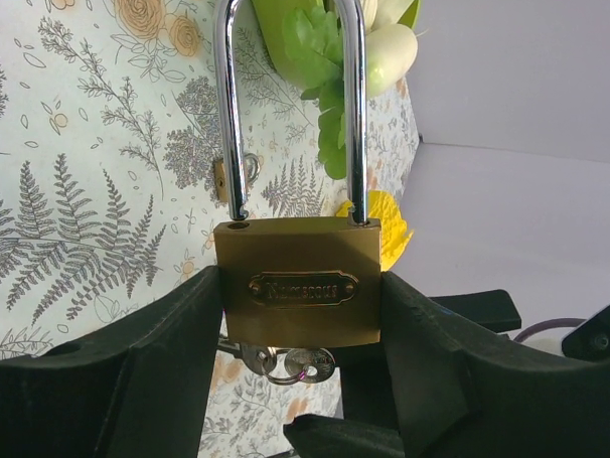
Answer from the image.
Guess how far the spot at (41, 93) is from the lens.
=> Around 21.2 cm.
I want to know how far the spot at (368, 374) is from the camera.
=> Depth: 21.6 cm.
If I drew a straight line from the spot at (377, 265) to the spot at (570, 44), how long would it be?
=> Just about 68.3 cm.
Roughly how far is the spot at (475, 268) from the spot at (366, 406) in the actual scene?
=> 71.9 cm
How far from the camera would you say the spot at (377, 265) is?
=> Its depth is about 13.2 cm.
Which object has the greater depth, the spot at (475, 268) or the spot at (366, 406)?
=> I think the spot at (475, 268).
